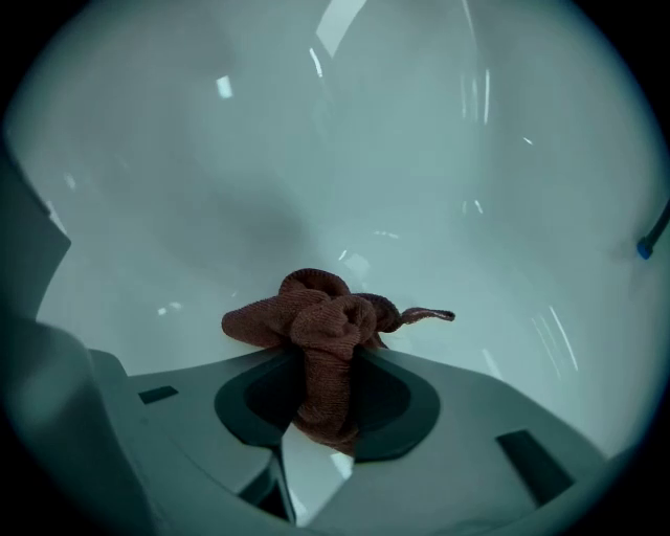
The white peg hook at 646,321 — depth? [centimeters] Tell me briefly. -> I'd need a view that shows the white peg hook, and this one doesn't.
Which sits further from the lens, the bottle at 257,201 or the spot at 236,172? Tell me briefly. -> I don't see the bottle anywhere in the frame.
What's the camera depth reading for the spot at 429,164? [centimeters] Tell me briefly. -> It's roughly 15.0 centimetres from the lens.
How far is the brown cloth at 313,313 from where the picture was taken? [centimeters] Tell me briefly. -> It's about 8.4 centimetres away.
